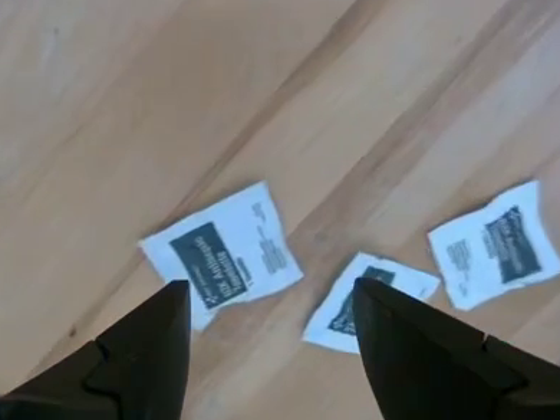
I'm about to grab the white packet @ (496, 253). How wide is it? -> 5.4 cm
